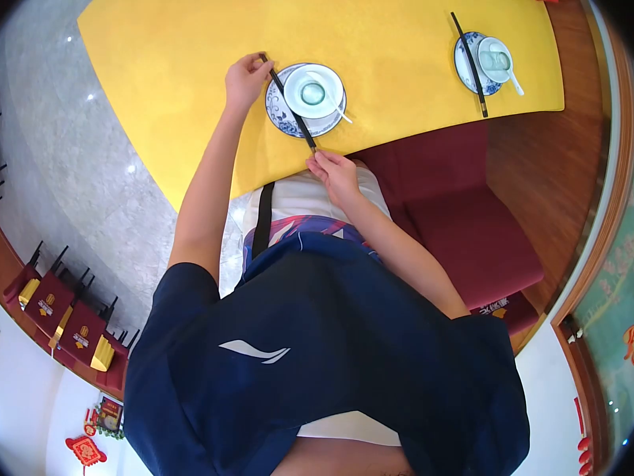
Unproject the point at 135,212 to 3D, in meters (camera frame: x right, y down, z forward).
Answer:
(-1.313, -0.198, 1.401)

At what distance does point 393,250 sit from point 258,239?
0.258 metres

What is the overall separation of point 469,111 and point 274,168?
50.8 cm

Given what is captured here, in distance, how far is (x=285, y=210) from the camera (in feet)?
1.709

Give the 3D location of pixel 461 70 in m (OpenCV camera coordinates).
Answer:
(0.334, -0.384, 0.382)

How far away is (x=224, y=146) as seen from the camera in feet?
1.154

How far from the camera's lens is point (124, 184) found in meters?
1.264

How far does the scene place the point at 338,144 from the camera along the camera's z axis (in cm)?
51.8

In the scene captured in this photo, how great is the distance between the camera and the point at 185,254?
305 mm

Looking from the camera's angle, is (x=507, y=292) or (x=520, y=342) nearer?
(x=507, y=292)

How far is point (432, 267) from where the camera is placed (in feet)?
1.240

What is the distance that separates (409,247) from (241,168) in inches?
16.12

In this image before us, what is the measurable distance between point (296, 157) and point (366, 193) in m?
0.222

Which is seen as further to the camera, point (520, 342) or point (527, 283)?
point (520, 342)

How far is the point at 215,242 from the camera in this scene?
1.162ft

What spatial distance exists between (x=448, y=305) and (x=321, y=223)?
0.937 feet

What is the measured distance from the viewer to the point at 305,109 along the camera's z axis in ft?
1.406

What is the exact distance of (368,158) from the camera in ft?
2.699

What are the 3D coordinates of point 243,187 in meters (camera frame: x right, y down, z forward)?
(-0.180, -0.127, 0.576)

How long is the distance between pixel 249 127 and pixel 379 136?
29.1 cm
